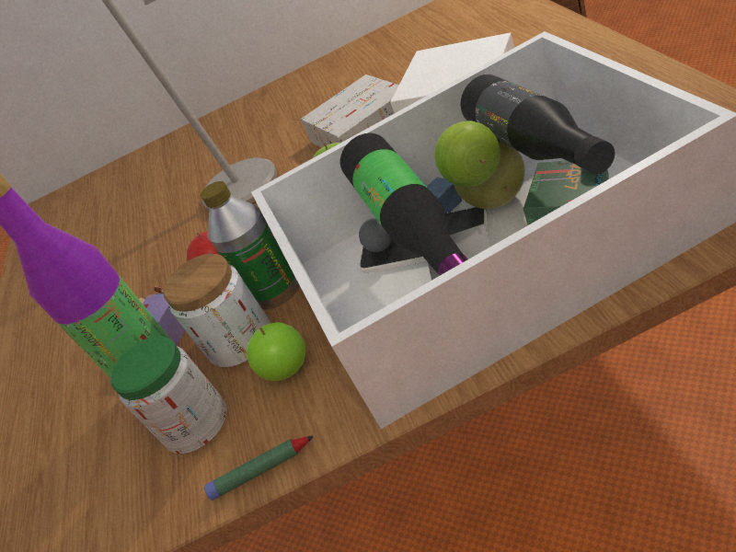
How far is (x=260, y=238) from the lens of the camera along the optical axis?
0.77 metres

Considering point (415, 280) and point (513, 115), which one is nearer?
point (513, 115)

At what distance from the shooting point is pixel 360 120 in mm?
985

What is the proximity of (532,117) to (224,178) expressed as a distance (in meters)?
0.56

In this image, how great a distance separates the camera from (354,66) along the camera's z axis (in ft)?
4.08

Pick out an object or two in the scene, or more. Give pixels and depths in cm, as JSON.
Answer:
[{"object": "bottle", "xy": [248, 246], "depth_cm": 75.9}, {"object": "box", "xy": [350, 111], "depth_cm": 101.6}]

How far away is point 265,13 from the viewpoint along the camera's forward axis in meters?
1.26

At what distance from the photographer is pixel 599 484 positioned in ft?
3.99

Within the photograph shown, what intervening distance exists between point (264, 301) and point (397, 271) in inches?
6.45

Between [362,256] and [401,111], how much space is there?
176mm

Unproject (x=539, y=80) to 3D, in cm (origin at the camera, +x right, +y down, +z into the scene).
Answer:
(21.1, -24.1, 84.1)

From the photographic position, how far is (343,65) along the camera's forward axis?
1.26 meters

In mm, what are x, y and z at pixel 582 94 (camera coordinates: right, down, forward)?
(249, -211, 792)

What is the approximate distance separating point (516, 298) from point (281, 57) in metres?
0.88

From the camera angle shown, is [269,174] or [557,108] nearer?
[557,108]

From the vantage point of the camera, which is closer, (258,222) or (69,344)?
(258,222)

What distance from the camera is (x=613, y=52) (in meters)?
0.96

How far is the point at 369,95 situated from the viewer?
103.4 centimetres
